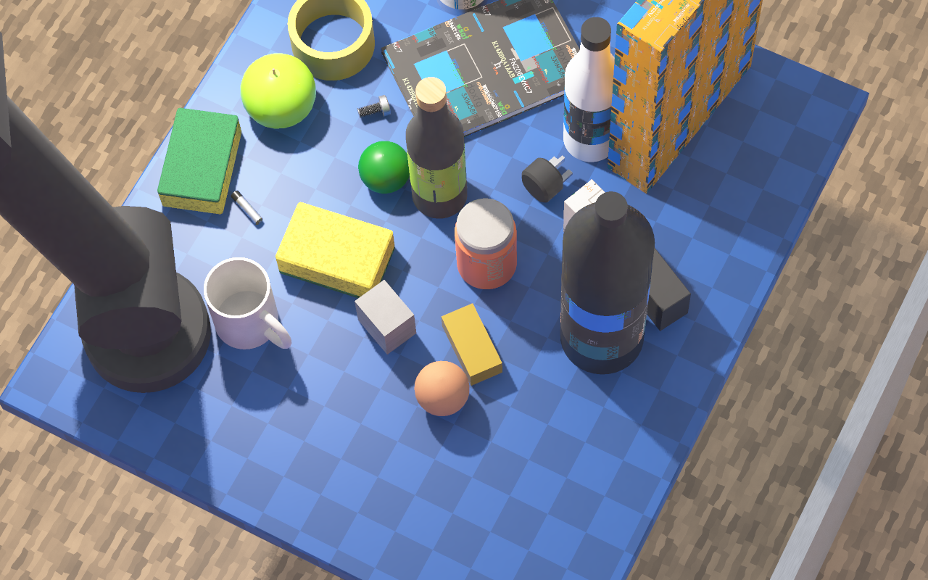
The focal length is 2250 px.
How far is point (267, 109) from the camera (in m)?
2.42
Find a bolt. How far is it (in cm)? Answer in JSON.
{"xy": [375, 107], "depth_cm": 246.2}
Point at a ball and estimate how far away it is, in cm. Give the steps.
Pixel: (383, 167)
Endpoints: (380, 141), (386, 193)
Span in pixels = √((386 − 380)² + (193 − 141)²) = 52 px
Physical span ≈ 5.5 cm
Distance = focal length × physical span ÷ span in pixels = 2250 × 5.5 ÷ 52 = 238.0 cm
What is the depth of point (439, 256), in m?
2.40
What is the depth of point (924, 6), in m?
3.48
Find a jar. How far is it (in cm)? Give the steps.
Pixel: (486, 243)
Endpoints: (455, 243), (516, 243)
Span in pixels = 516 − 455 = 61 px
Physical span ≈ 6.3 cm
Distance = focal length × physical span ÷ span in pixels = 2250 × 6.3 ÷ 61 = 232.4 cm
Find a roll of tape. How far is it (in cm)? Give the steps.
Pixel: (335, 60)
Endpoints: (290, 40), (374, 40)
Span in pixels = 374 − 290 = 84 px
Physical span ≈ 9.2 cm
Distance = focal length × physical span ÷ span in pixels = 2250 × 9.2 ÷ 84 = 246.4 cm
